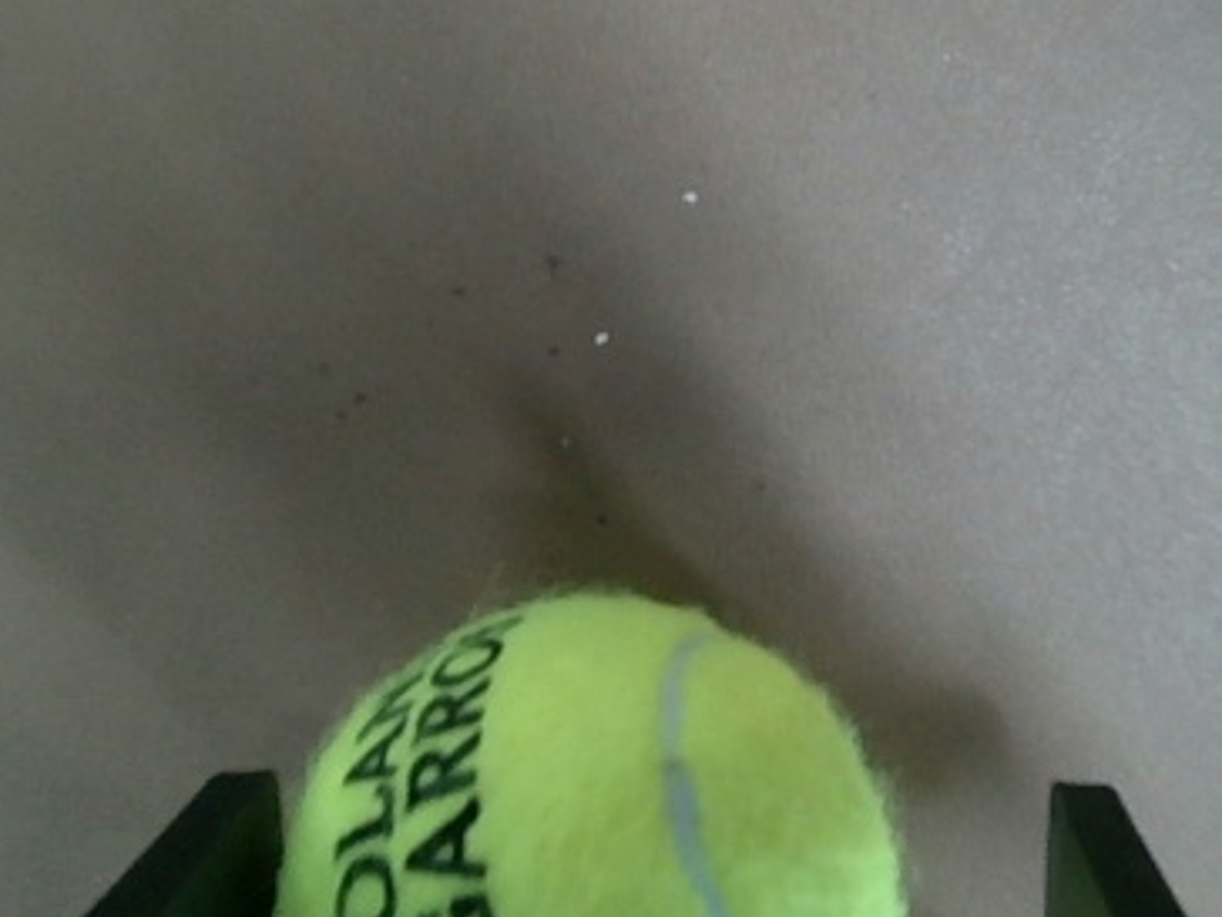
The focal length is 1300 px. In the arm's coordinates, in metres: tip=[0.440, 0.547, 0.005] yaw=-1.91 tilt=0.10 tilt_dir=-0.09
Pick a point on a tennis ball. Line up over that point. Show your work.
Tennis ball: at (592, 868)
Going straight down, the gripper lands at: (678, 814)
Offset right in the picture ≈ -0.003 m
Offset up in the picture ≈ 0.016 m, after correcting for the viewing angle (in raw pixels, the point is below the landing spot)
Picture right, in the arm's axes = (cos(yaw), sin(yaw)) = (cos(-1.91), sin(-1.91)) = (-0.333, -0.943)
Picture up, in the arm's axes = (-sin(yaw), cos(yaw)) = (0.943, -0.333)
Move = offset right × picture right + offset up × picture up = -0.003 × (-0.333, -0.943) + 0.016 × (0.943, -0.333) = (0.016, -0.002) m
Goal = tip + move = (0.440, 0.547) + (0.016, -0.002) = (0.456, 0.545) m
Length of the move = √(0.016² + (-0.002)²) = 0.016 m
Lined up before the move (within 0.02 m)? 0.016 < 0.02, so yes
